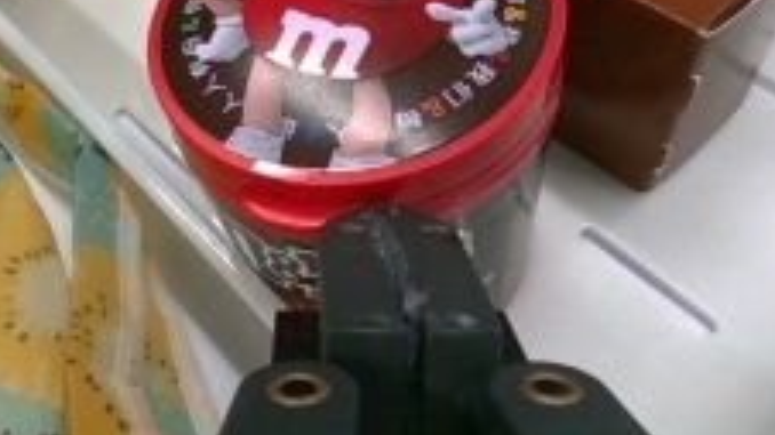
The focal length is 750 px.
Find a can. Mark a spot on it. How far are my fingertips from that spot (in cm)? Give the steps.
Where the fingertips would meet: pixel (396, 292), depth ≈ 11.2 cm
Can: pixel (358, 35), depth ≈ 11.0 cm
Ahead = object depth - fingertip depth = 11.0 - 11.2 = -0.2 cm
Right of the fingertips ≈ -0.6 cm
Down from the fingertips ≈ -3.8 cm
Straight-line distance = sqrt(ahead^2 + right^2 + down^2) = sqrt((-0.2)^2 + (-0.6)^2 + (-3.8)^2) = 3.9 cm
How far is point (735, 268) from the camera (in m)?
0.162
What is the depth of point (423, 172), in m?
0.089
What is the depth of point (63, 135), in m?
0.163
